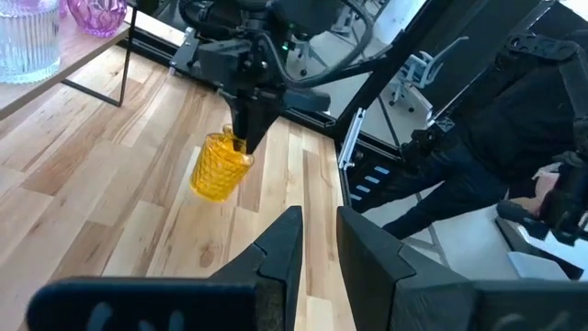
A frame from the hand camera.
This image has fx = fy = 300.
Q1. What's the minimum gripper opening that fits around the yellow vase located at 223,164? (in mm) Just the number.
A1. 65

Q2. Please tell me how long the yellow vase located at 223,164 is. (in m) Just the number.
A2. 0.096

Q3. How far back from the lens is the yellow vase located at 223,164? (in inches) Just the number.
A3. 15.1

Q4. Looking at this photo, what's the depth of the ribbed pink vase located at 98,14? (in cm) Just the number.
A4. 34.9

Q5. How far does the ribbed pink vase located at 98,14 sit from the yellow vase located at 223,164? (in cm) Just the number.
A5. 22.9

